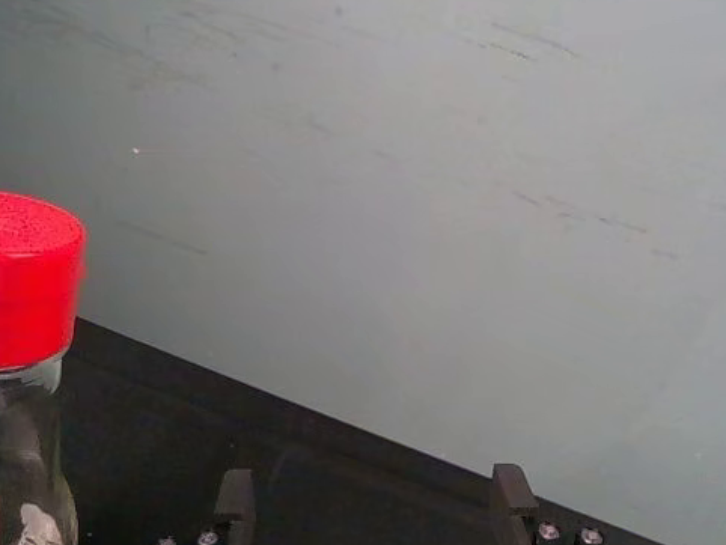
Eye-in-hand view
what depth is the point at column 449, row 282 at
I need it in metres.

roughly 0.666 metres

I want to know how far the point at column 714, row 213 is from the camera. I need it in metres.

roughly 0.603 metres

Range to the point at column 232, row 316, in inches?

roughly 28.2 inches

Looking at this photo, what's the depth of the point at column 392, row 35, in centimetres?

roughly 59.1 centimetres

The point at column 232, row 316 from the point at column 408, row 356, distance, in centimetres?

roughly 21.7 centimetres

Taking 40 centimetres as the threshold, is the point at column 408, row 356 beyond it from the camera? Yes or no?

yes

